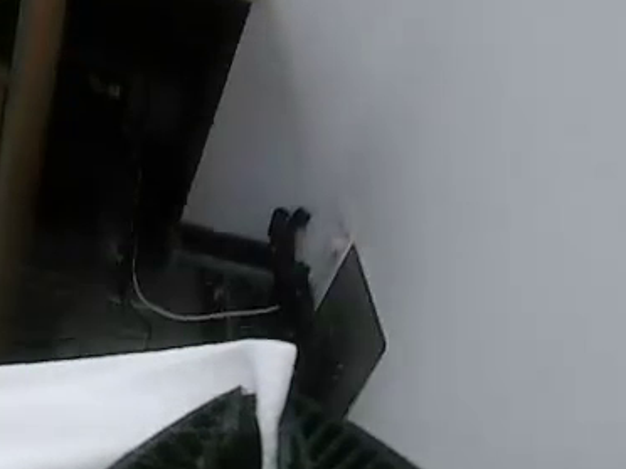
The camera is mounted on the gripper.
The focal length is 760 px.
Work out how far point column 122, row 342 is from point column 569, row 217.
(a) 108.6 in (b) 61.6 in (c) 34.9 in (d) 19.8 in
(c)

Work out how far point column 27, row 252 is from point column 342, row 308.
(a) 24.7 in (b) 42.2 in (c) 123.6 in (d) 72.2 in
(a)

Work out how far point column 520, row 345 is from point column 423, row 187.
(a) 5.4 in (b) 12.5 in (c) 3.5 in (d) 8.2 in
(b)

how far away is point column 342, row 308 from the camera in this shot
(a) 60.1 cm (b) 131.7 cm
(b)

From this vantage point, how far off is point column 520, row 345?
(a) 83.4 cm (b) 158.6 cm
(a)

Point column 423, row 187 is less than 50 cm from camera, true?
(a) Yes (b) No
(b)

